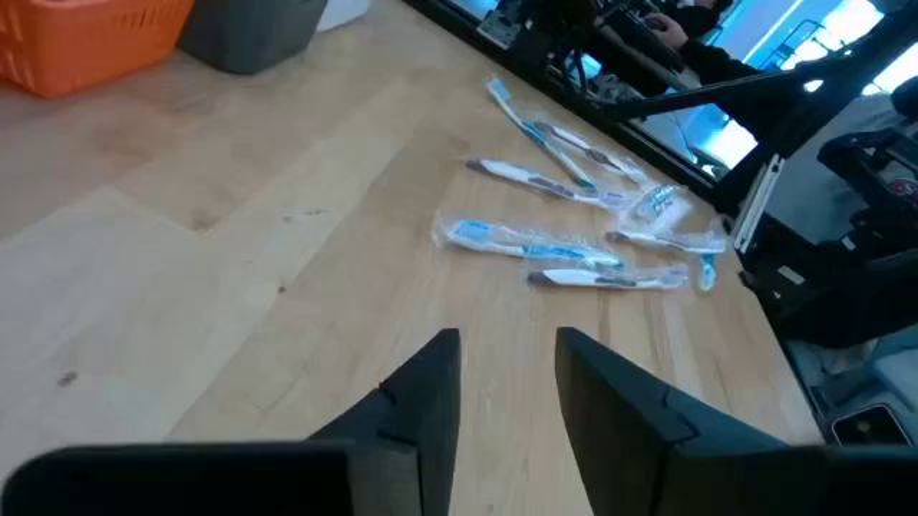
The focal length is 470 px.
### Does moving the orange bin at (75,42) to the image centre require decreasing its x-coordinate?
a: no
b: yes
a

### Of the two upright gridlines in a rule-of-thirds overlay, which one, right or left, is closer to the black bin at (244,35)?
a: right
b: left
b

